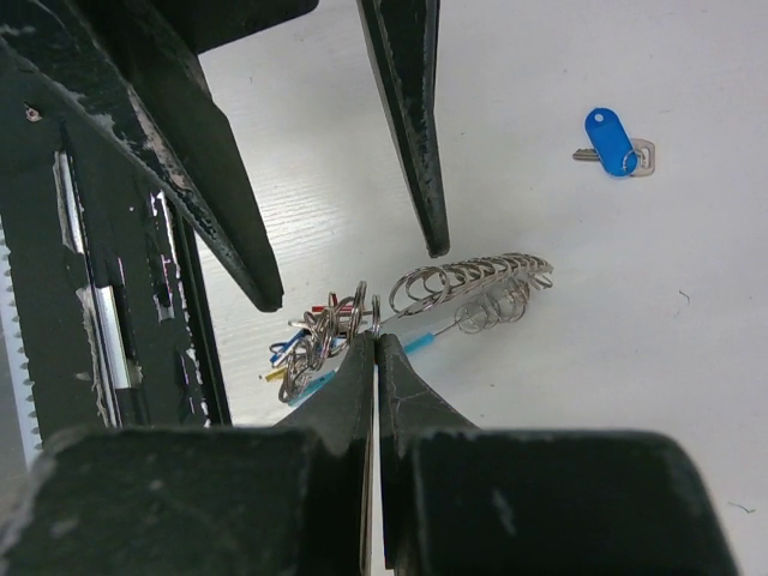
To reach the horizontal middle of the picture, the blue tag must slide left.
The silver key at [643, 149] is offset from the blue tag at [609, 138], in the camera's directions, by 24 millimeters right, 6 millimeters down and 2 millimeters forward.
